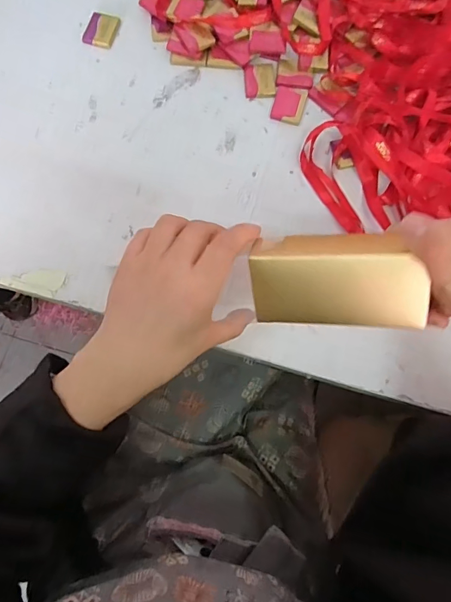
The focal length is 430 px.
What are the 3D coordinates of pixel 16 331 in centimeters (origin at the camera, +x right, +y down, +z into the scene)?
(-57.2, 8.3, 116.1)

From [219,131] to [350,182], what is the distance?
14.5 cm

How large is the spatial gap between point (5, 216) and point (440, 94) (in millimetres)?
448

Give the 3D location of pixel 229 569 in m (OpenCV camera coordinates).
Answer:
(0.002, 0.200, 0.320)

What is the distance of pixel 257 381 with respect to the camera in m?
0.50

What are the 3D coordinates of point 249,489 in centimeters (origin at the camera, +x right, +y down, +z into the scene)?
(2.5, 19.5, 44.3)

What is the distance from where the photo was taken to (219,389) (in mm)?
488

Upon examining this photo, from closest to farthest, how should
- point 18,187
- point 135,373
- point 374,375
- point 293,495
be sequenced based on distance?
point 135,373 → point 374,375 → point 18,187 → point 293,495

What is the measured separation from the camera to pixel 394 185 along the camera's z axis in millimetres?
418

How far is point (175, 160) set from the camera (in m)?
0.43

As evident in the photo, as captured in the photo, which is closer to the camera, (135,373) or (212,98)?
(135,373)

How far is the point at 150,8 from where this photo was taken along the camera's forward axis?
47.3 cm

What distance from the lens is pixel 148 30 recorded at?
1.548ft

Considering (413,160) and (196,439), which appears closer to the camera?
(413,160)

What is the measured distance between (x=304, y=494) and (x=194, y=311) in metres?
0.32

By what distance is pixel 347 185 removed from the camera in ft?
1.42

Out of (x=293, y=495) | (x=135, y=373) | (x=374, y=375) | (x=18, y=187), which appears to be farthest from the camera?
(x=293, y=495)

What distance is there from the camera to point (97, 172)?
43.0cm

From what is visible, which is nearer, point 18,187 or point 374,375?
point 374,375

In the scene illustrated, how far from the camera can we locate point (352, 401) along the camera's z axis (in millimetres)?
841

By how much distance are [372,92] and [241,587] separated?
44.6 cm

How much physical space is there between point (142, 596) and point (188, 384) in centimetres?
23.3

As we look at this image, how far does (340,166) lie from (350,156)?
0.043 ft
